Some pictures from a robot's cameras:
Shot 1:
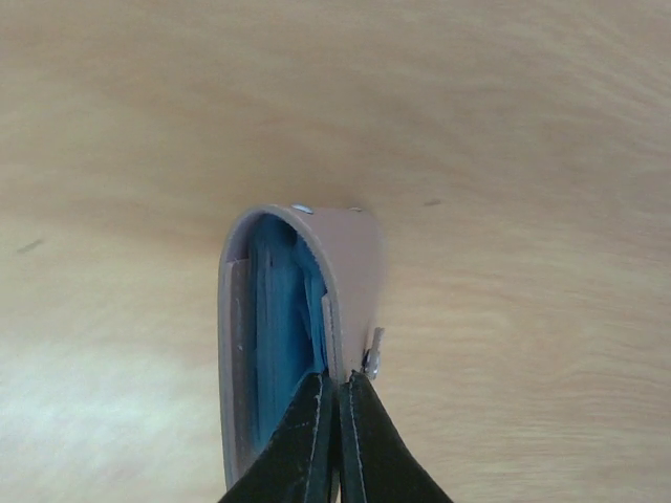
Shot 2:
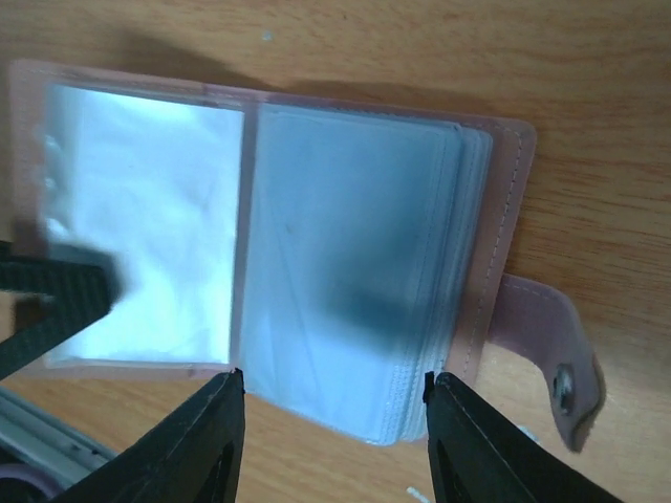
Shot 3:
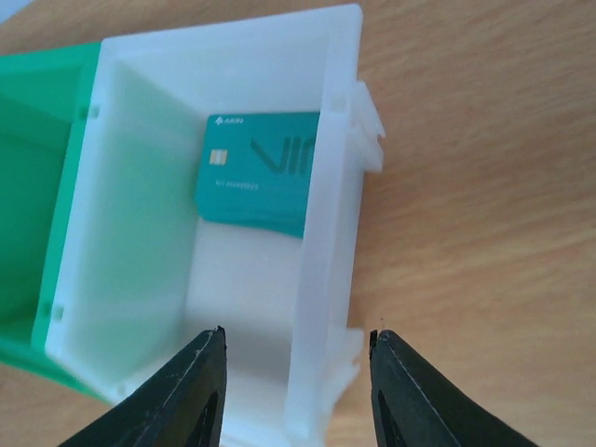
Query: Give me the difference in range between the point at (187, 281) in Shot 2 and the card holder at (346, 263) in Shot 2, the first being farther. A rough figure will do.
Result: About 1 inch further away.
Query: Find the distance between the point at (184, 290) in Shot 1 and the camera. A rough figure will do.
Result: Roughly 7 inches from the viewpoint.
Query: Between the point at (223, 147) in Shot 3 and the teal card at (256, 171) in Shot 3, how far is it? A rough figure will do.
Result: Around 1 inch.
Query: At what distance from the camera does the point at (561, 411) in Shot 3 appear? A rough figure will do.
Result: It's 6 inches away.
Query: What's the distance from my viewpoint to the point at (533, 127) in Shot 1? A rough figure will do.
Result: Estimated at 9 inches.
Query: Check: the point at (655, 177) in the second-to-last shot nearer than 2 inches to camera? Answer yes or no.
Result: No.
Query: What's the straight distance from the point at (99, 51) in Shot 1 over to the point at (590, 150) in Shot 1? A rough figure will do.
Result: My estimate is 10 inches.
